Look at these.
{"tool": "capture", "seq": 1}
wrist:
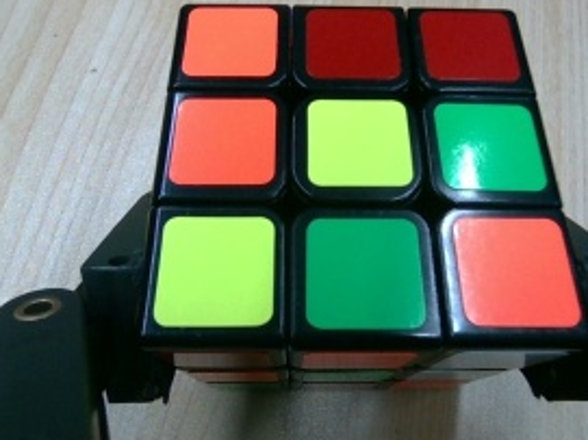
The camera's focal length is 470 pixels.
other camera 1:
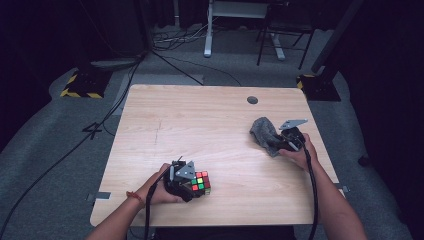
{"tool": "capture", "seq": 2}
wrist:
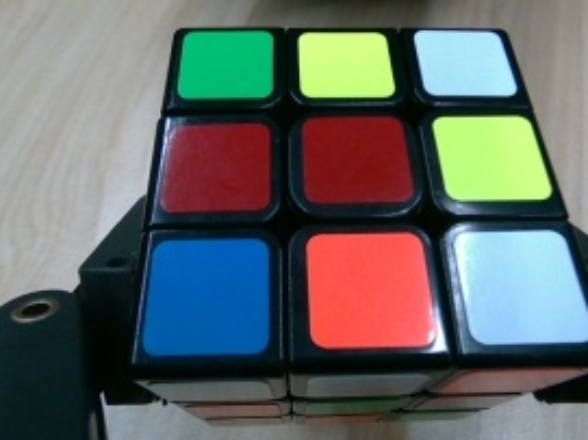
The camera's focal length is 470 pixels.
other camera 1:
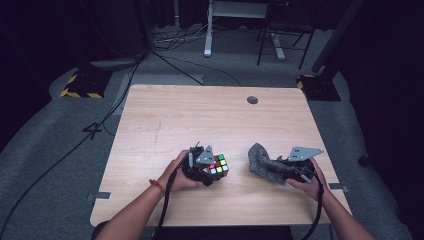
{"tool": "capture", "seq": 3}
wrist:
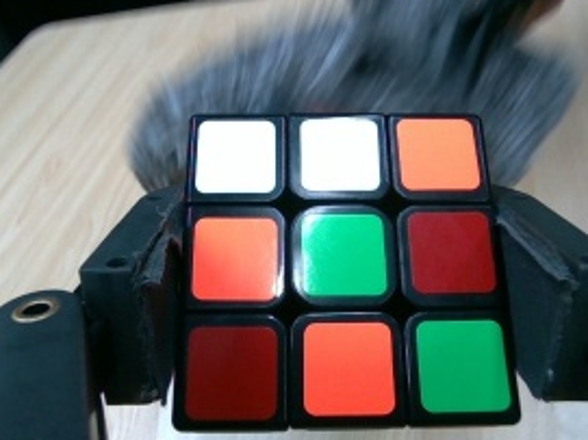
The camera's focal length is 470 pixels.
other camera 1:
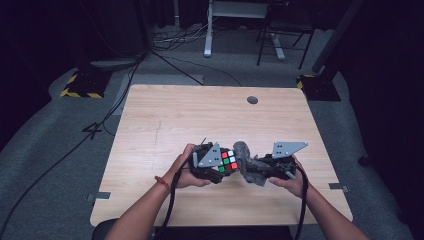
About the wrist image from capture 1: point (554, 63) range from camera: 15 centimeters.
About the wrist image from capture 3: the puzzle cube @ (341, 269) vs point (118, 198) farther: Point (118, 198).
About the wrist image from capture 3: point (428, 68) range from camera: 13 centimeters.
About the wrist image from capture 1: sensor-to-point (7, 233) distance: 12 centimeters.
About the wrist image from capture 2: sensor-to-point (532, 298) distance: 6 centimeters.
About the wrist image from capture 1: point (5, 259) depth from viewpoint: 12 centimeters.
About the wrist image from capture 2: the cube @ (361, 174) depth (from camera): 7 centimeters.
